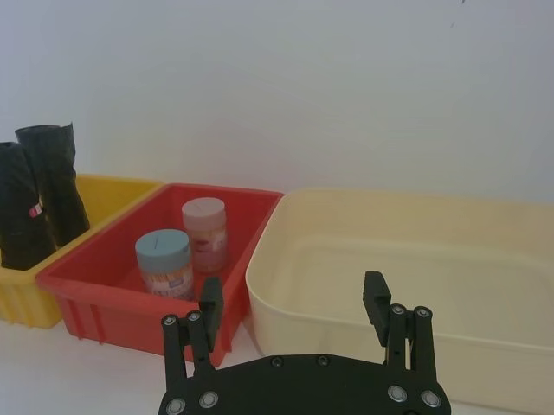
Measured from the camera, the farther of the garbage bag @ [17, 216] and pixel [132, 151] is pixel [132, 151].
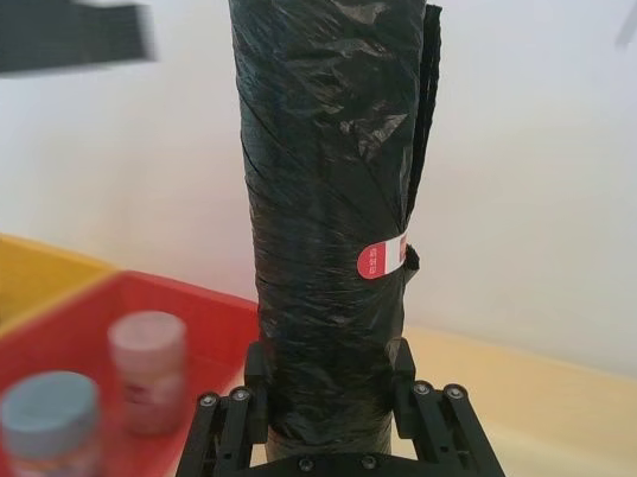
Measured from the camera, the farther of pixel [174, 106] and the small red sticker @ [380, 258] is pixel [174, 106].
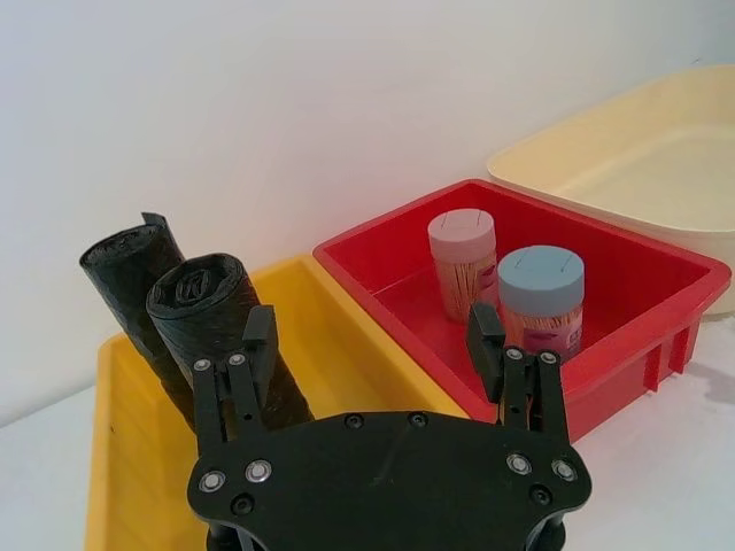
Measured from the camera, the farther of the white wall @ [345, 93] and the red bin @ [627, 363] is the white wall.
